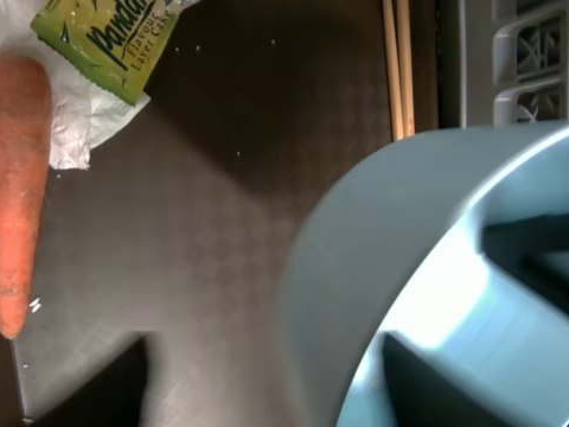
<question>Say the depth of point 44,78. Tell me briefly.</question>
<answer>Roughly 17 cm from the viewpoint.</answer>
<question>Say the depth of point 171,99. Tell me briefly.</question>
<answer>Roughly 22 cm from the viewpoint.</answer>
<question>Say the depth of point 377,134. Tell me briefly.</question>
<answer>Roughly 28 cm from the viewpoint.</answer>
<question>Say the depth of point 421,210. Tell me briefly.</question>
<answer>Roughly 9 cm from the viewpoint.</answer>
<question>Say the depth of point 152,23. Tell me briefly.</question>
<answer>Roughly 20 cm from the viewpoint.</answer>
<question>Say the depth of point 42,374. Tell me briefly.</question>
<answer>Roughly 20 cm from the viewpoint.</answer>
<question>Point 253,304 closer than 60 cm to the lens? Return a boolean.</question>
<answer>True</answer>
<question>If you stretched a string from point 253,304 straight to point 44,78, how long would it be? Tell me briefly.</question>
<answer>Looks like 17 cm.</answer>
